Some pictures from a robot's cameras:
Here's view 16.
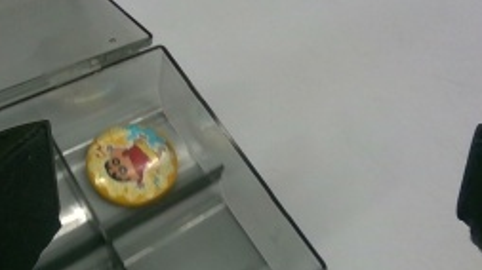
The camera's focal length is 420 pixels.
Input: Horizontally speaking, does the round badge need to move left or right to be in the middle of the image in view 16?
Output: Right
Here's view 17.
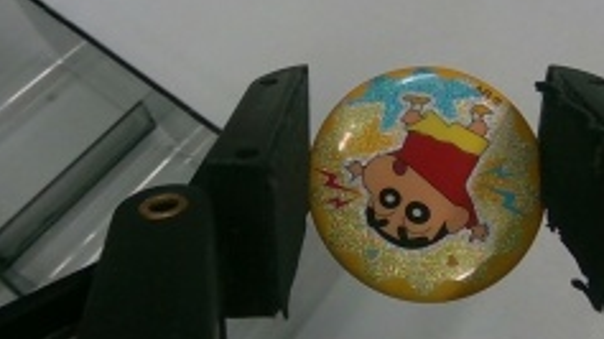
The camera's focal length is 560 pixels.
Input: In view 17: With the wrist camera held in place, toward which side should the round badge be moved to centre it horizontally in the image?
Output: Left
